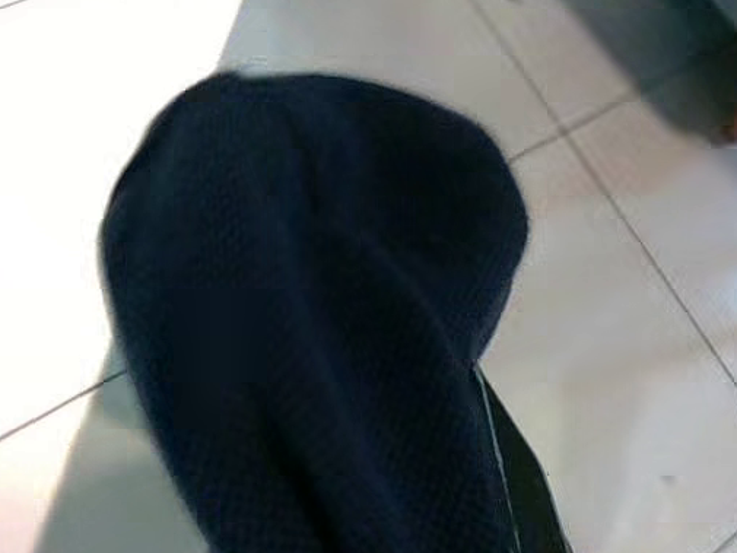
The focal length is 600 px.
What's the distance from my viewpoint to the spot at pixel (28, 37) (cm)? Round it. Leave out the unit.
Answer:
80
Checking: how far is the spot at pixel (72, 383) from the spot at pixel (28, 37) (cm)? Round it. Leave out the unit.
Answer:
48
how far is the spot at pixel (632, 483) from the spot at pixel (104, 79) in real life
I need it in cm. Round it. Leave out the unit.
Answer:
90
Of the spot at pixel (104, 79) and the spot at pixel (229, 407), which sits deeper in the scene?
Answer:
spot at pixel (104, 79)
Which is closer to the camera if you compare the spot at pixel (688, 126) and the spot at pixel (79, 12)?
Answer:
spot at pixel (79, 12)
